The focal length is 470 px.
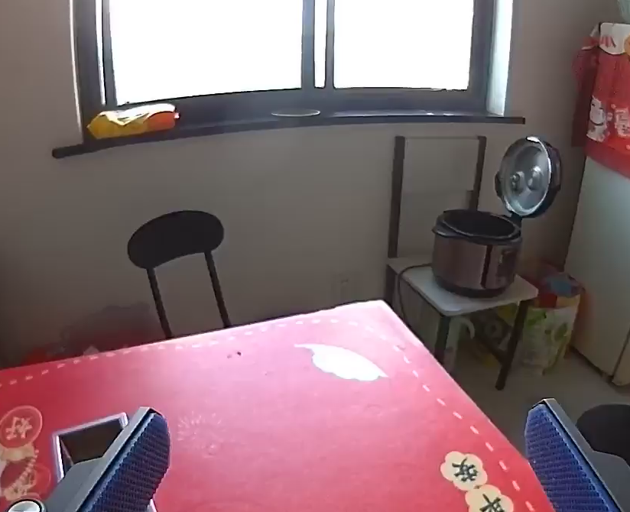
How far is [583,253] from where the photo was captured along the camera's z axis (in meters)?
1.68

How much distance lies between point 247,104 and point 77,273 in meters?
0.73

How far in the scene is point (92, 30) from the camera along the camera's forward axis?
112.9 centimetres

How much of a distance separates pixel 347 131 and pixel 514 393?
1.12 m

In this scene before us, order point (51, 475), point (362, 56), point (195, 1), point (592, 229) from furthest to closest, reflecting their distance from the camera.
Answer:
point (592, 229) → point (362, 56) → point (195, 1) → point (51, 475)

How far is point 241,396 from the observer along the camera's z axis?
0.59 m

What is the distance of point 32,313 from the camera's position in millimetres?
1274

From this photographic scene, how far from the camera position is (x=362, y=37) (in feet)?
4.81

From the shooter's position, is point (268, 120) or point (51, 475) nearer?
point (51, 475)

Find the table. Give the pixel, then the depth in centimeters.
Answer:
(377, 494), 45.0 centimeters

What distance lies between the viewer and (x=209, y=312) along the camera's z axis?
1.50 metres

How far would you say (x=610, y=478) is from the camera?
7.3cm

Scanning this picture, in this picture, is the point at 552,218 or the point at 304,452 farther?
the point at 552,218

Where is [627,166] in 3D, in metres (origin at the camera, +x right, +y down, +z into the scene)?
(1.094, -0.338, 1.389)

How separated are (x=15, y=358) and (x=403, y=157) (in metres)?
1.44

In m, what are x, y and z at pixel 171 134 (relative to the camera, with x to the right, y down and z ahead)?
(-0.395, -0.338, 1.234)

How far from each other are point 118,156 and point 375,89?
0.87 metres

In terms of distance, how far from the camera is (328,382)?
24.31 inches

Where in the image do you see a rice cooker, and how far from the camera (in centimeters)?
(478, 251), 131.1 centimeters
